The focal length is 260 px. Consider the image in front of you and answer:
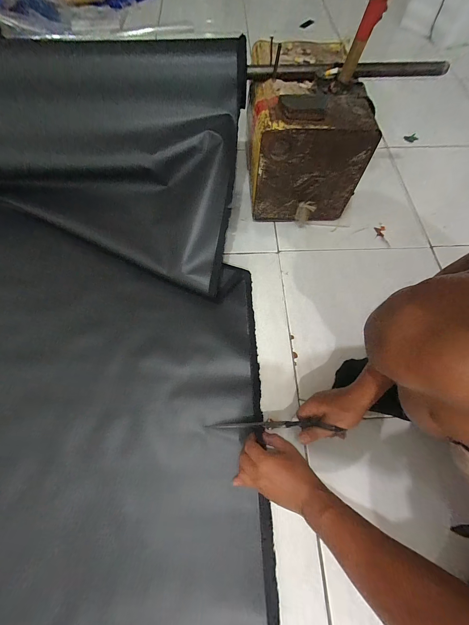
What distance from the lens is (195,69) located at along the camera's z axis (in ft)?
1.84

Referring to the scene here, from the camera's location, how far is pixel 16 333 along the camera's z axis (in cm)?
55.6

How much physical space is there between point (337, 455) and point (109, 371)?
473 mm

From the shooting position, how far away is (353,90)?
54.3cm

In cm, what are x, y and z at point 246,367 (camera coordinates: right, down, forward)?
(2.4, 11.3, 54.2)

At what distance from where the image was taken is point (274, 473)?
1.268ft

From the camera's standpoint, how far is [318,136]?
1.662 ft

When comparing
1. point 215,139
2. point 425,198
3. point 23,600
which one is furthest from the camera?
point 425,198

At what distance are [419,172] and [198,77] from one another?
2.576ft

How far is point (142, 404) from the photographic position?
1.659 ft

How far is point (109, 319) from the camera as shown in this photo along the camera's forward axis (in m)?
0.57

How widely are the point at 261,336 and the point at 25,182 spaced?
68.6 centimetres

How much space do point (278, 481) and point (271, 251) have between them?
48.8 centimetres

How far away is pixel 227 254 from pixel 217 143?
0.776 ft

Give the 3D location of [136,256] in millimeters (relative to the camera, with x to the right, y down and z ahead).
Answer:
(-226, -129, 608)

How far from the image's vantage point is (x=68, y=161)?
606 millimetres

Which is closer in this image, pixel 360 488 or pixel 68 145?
pixel 360 488

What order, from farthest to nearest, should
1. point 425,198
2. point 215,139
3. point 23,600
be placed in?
1. point 425,198
2. point 215,139
3. point 23,600

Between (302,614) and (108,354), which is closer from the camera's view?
(302,614)

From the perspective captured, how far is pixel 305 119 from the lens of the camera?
1.605ft

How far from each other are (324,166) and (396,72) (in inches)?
10.91

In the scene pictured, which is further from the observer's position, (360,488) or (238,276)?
(238,276)

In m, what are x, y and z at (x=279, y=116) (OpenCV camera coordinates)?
(0.086, -0.373, 0.501)
